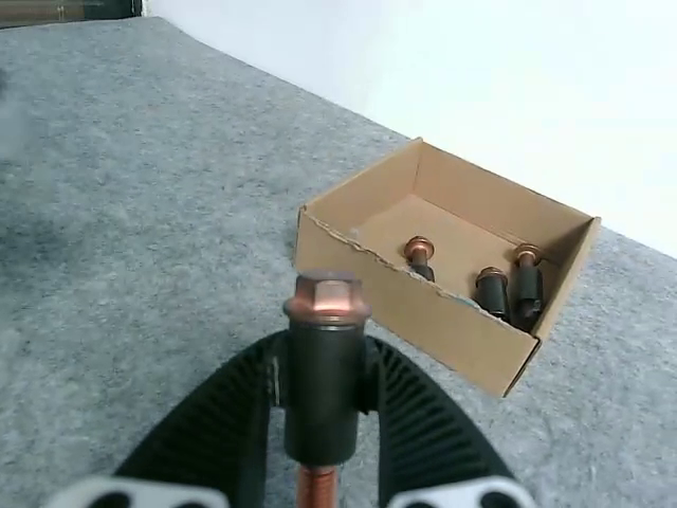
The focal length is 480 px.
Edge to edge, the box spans 15.0 centimeters.
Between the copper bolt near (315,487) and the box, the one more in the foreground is the copper bolt.
